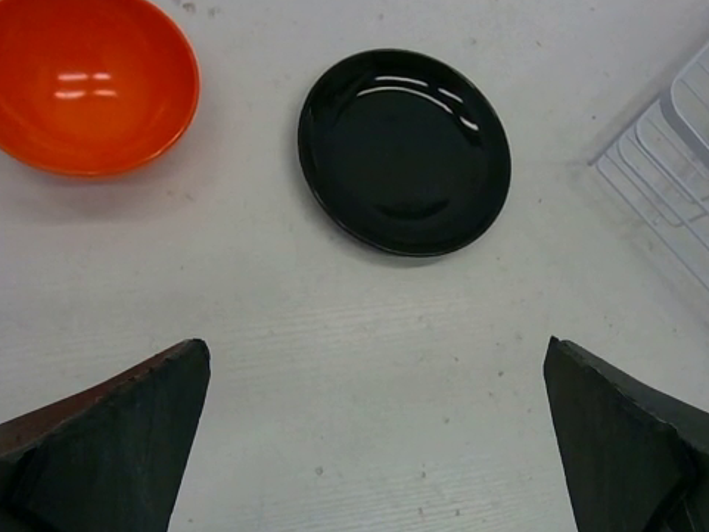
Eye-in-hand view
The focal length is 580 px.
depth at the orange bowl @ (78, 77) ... 33.8 cm
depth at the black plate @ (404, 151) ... 39.7 cm
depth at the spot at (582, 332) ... 40.3 cm
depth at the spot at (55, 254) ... 33.8 cm
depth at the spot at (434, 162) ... 40.0 cm
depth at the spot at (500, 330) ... 38.9 cm
